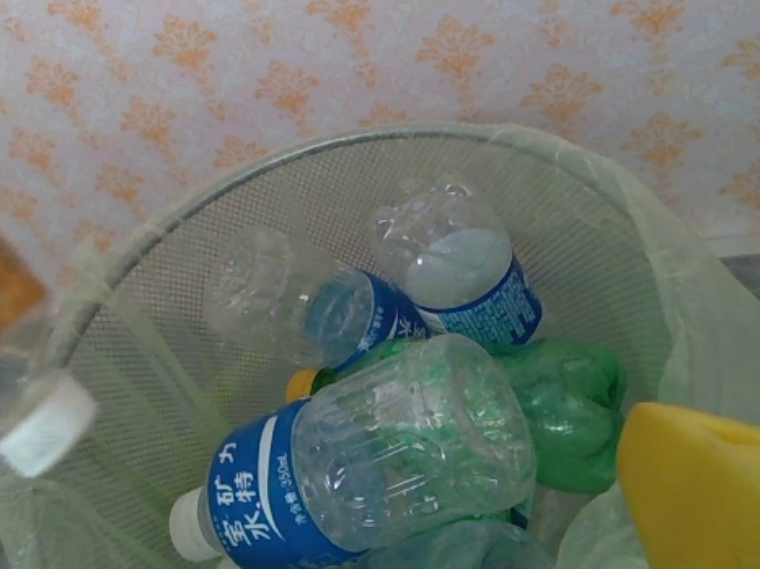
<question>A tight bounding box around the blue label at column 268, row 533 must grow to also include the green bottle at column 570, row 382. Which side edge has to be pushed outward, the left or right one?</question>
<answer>right</answer>
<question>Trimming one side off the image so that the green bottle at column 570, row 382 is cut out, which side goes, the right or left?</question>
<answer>right</answer>
